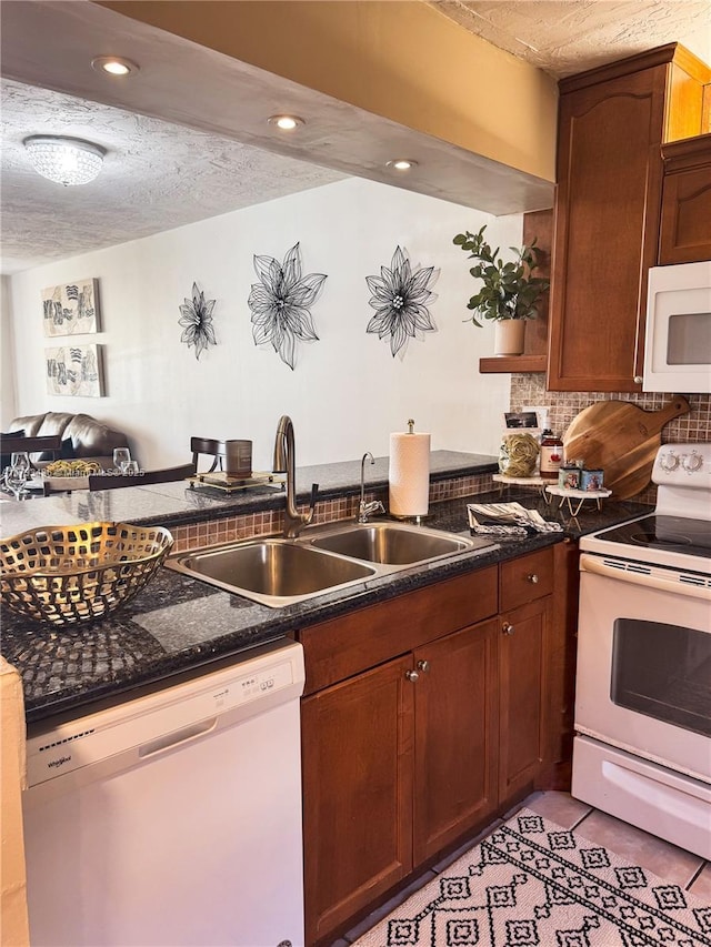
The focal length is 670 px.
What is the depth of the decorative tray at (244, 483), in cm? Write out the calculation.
Endpoints: (189, 482), (285, 483)
Physical size ≈ 31.8 cm
Size in the image = √((285 - 189)² + (483 - 482)²) = 96 px
Distance = focal length · physical size / size in the image = 670 · 31.8 / 96 = 221.9 cm
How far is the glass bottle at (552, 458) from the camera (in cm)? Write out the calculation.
Endpoints: (551, 431), (549, 479)
Physical size ≈ 18.8 cm
Size in the image = √((551 - 549)² + (479 - 431)²) = 48 px
Distance = focal length · physical size / size in the image = 670 · 18.8 / 48 = 262.4 cm
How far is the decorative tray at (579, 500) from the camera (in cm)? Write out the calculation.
Endpoints: (543, 491), (611, 495)
Physical size ≈ 24.6 cm
Size in the image = √((611 - 543)² + (495 - 491)²) = 68 px
Distance = focal length · physical size / size in the image = 670 · 24.6 / 68 = 242.4 cm
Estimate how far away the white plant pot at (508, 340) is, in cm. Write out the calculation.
Endpoints: (510, 319), (510, 356)
Physical size ≈ 15.5 cm
Size in the image = 356 - 319 = 37 px
Distance = focal length · physical size / size in the image = 670 · 15.5 / 37 = 280.7 cm
